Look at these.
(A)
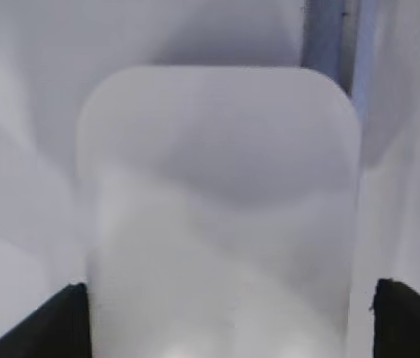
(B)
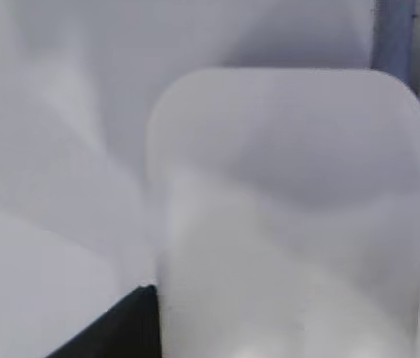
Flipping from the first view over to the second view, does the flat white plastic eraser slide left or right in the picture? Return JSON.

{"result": "right"}

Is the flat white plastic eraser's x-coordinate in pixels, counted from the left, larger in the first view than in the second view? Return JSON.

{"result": "no"}

